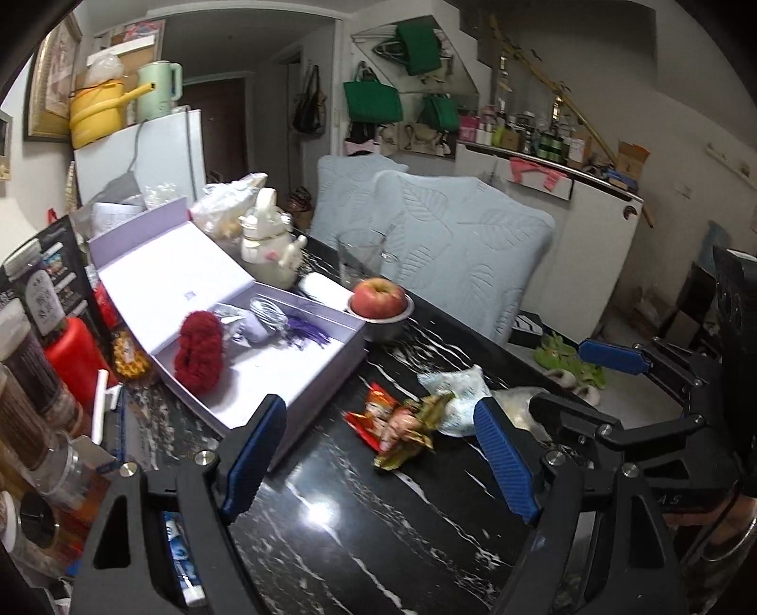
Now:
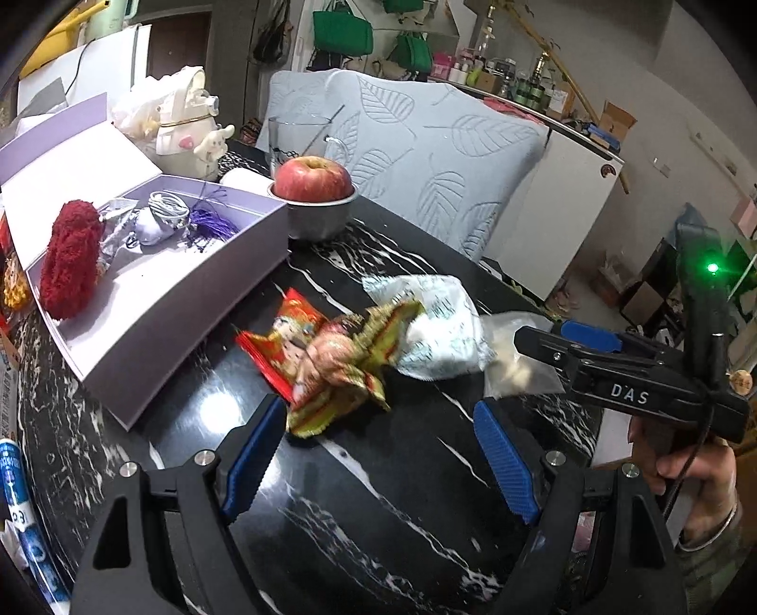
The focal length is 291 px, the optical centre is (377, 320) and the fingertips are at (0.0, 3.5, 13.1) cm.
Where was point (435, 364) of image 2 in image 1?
[463, 427]
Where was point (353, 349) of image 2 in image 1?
[415, 422]
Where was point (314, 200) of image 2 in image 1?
[383, 317]
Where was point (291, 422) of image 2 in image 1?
[379, 462]
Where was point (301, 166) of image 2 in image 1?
[371, 290]
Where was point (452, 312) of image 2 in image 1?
[474, 395]
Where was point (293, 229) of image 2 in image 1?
[368, 335]
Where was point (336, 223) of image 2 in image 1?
[398, 327]
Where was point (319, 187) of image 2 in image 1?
[386, 309]
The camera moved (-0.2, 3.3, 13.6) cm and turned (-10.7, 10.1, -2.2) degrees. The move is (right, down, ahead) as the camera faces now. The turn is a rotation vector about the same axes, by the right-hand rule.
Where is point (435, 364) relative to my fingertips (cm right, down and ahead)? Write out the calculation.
In image 1: (463, 427)
Lens distortion: too large to triangulate
Depth ≈ 18.1 cm
Right of the camera = (x − centre x) × depth / focal length = (435 − 377) × 18.1 / 291 = 3.6 cm
Down from the camera = (y − centre y) × depth / focal length = (364 − 320) × 18.1 / 291 = 2.7 cm
From the fingertips = (right, down, depth) − fingertips = (3.6, 2.7, 18.1) − (0.0, 3.5, 13.1) = (3.6, -0.8, 5.0) cm
Is that point where the fingertips would close? no
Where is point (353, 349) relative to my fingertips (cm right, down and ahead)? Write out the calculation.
In image 1: (415, 422)
Lens distortion: too large to triangulate
Depth ≈ 14.6 cm
Right of the camera = (x − centre x) × depth / focal length = (353 − 377) × 14.6 / 291 = -1.2 cm
Down from the camera = (y − centre y) × depth / focal length = (349 − 320) × 14.6 / 291 = 1.5 cm
From the fingertips = (right, down, depth) − fingertips = (-1.2, 1.5, 14.6) − (0.0, 3.5, 13.1) = (-1.2, -2.0, 1.5) cm
Is that point where the fingertips would close? no
